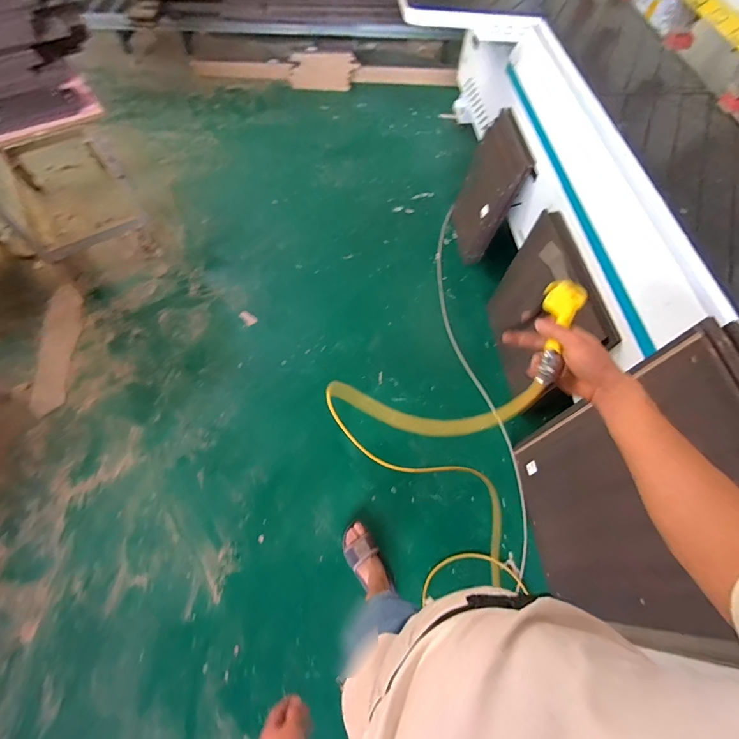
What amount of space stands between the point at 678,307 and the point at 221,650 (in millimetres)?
1742

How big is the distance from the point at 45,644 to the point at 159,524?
461 millimetres

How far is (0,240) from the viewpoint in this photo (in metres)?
1.956

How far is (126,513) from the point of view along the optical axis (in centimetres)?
146.6

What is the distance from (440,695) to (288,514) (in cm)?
120.3

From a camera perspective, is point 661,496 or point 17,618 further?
point 17,618

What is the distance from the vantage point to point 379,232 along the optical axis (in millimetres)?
2131

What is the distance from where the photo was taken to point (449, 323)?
1.854 metres

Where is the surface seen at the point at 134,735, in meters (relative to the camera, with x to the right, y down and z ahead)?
(-0.692, 1.081, 1.105)

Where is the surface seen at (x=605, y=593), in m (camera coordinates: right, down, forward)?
(0.638, 0.606, 1.011)

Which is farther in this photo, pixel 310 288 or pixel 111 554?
pixel 310 288

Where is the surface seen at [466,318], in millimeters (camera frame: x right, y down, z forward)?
(492, -260, 1892)

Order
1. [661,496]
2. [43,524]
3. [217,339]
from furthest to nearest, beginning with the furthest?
1. [217,339]
2. [43,524]
3. [661,496]

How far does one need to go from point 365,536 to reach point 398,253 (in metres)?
1.476

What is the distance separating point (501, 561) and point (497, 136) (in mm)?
1833

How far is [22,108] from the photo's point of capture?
1.377 meters

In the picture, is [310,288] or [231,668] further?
[310,288]

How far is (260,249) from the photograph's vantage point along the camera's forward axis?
2091 millimetres

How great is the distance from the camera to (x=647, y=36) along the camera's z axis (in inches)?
59.92

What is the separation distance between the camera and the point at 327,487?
4.832 ft

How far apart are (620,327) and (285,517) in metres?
1.336

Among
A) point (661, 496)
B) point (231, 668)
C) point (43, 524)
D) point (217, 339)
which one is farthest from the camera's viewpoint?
point (217, 339)

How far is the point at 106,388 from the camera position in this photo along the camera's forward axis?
1694 mm
